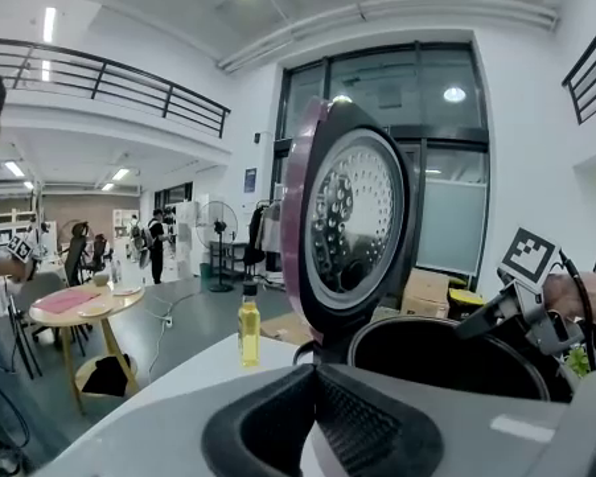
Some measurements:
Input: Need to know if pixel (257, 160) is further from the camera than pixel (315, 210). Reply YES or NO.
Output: YES.
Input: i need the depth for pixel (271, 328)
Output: 1.99m.
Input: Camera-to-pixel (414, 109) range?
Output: 2.57m.
